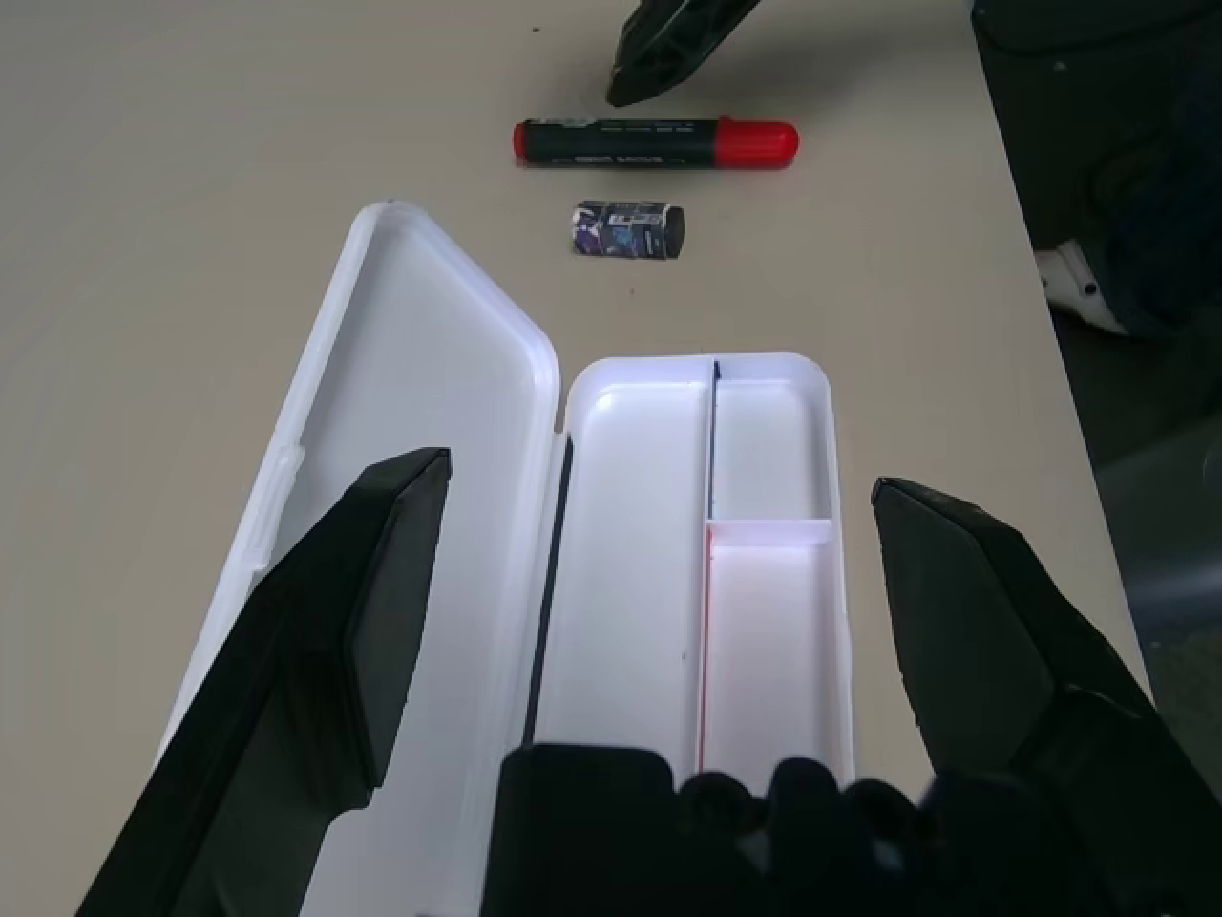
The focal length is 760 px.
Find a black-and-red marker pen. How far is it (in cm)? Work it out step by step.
Position in the image: (638, 144)
Endpoints: (514, 142), (799, 142)
Span in pixels = 799 - 514 = 285 px
Physical span ≈ 12.3 cm
Depth = focal length * physical span / span in pixels = 760 * 12.3 / 285 = 32.8 cm
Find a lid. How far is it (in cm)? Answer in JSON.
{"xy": [422, 354], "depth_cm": 21.0}
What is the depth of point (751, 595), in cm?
21.7
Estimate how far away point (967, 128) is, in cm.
29.8
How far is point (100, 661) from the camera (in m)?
0.257
